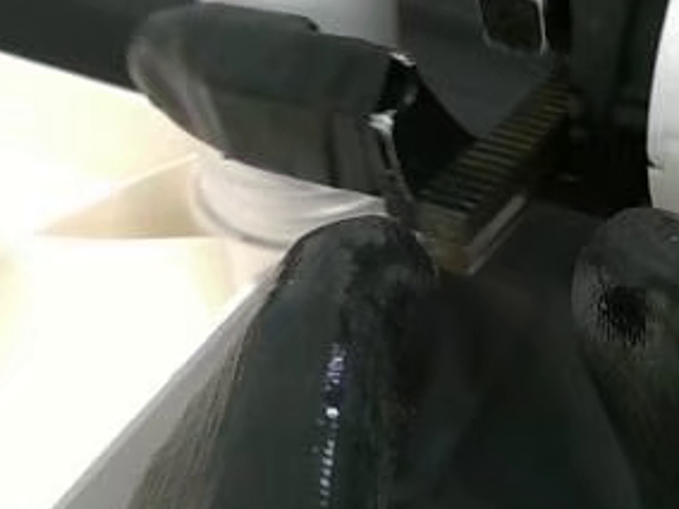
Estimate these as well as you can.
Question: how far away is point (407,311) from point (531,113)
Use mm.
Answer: 78

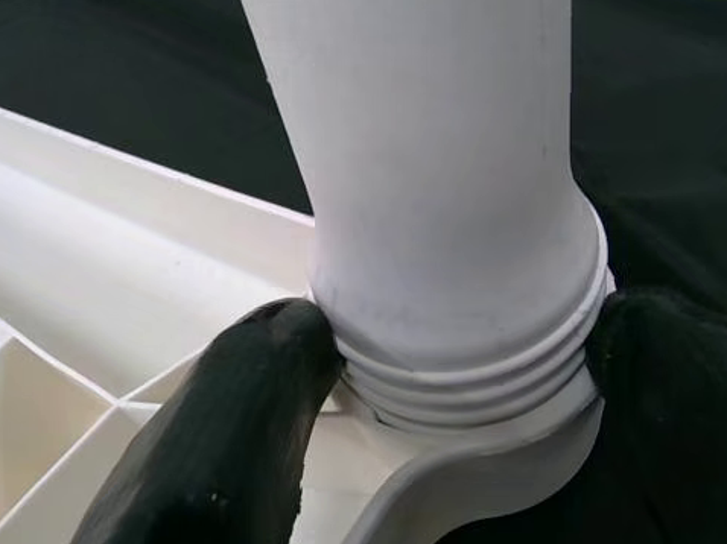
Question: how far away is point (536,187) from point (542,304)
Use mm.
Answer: 17

